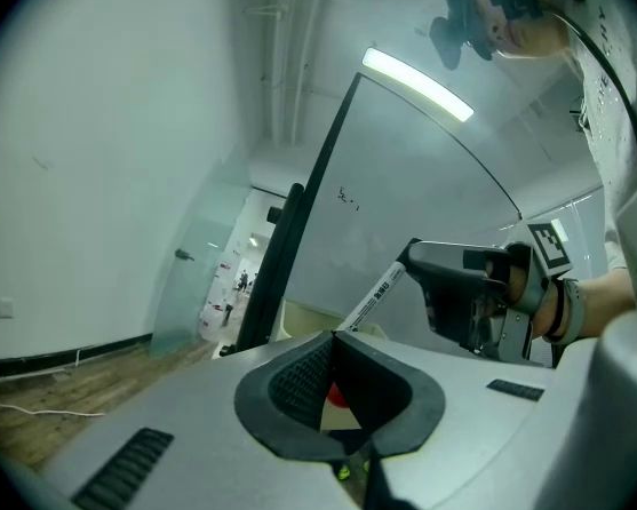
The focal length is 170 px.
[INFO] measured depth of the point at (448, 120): 1.54 metres
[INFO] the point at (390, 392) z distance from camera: 0.06 metres
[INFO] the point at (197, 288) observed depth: 1.86 metres
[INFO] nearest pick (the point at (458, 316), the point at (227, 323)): The point at (458, 316)
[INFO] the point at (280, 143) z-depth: 2.66 metres
